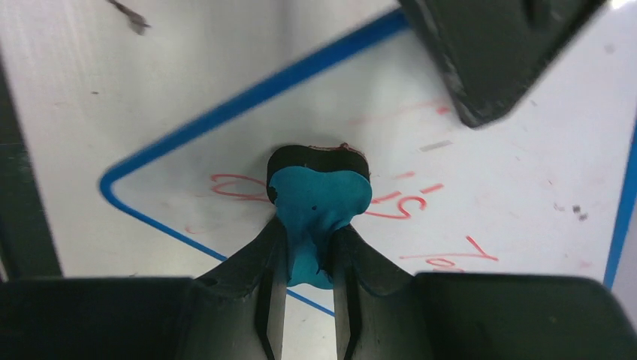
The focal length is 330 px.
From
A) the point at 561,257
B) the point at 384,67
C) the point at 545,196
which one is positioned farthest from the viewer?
the point at 561,257

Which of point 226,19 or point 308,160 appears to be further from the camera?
point 226,19

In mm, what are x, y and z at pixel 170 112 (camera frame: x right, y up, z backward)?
(-87, 40, -194)

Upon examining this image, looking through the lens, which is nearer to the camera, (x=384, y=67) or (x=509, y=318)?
(x=509, y=318)

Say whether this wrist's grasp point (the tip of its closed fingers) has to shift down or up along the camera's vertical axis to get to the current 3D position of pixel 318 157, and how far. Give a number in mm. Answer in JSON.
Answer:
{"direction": "up", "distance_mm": 26}

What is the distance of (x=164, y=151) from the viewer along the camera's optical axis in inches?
7.58

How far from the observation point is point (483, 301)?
1.27 inches

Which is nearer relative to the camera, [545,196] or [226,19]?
[545,196]

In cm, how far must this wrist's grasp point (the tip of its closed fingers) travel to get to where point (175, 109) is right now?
11.1

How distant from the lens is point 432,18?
7.2cm

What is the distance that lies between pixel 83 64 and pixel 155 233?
0.109 m

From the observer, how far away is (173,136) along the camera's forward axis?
19.6cm

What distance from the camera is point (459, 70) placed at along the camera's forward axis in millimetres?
85

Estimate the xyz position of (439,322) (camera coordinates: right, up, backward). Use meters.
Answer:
(0.013, -0.015, -0.034)

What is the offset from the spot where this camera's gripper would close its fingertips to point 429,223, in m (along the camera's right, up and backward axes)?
(0.060, -0.004, -0.015)

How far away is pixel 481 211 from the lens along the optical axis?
0.155 meters

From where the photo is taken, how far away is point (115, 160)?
0.191 meters

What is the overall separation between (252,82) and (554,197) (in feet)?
0.573

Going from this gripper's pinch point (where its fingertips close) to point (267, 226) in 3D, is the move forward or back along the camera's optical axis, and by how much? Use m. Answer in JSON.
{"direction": "back", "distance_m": 0.026}

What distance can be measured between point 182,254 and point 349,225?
0.157 metres

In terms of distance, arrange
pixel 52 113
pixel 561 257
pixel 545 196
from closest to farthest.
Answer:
pixel 545 196 < pixel 52 113 < pixel 561 257

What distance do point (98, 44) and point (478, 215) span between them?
0.212 metres

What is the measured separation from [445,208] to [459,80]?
8.0 centimetres

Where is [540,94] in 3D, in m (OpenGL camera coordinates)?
(0.074, 0.028, -0.106)

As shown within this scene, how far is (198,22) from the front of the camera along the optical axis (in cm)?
18.3

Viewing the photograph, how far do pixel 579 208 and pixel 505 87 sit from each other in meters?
0.100

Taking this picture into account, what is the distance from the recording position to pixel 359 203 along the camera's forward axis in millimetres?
116
